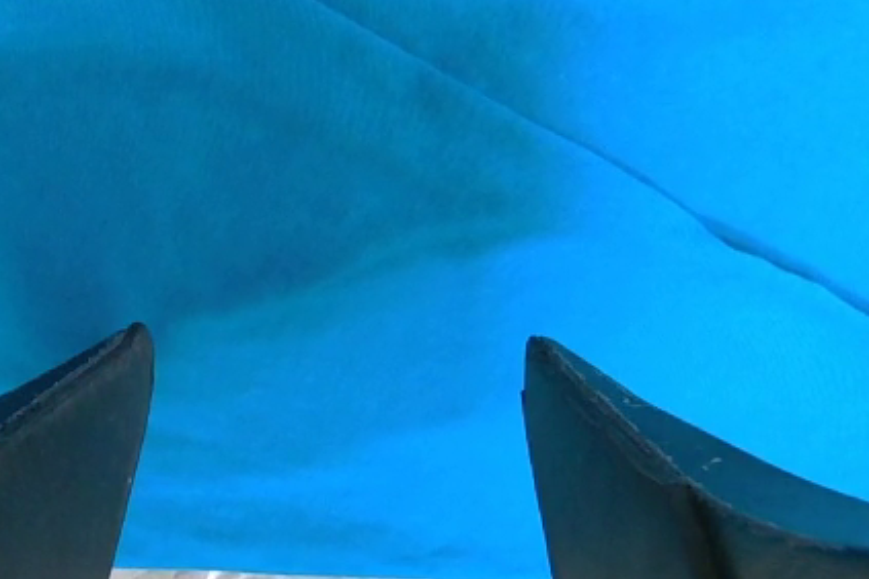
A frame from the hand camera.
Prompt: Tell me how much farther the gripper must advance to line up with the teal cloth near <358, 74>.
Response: 39 millimetres

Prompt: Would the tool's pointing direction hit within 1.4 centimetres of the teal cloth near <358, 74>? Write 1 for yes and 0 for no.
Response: 0

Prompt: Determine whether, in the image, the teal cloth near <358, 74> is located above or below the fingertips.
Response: above

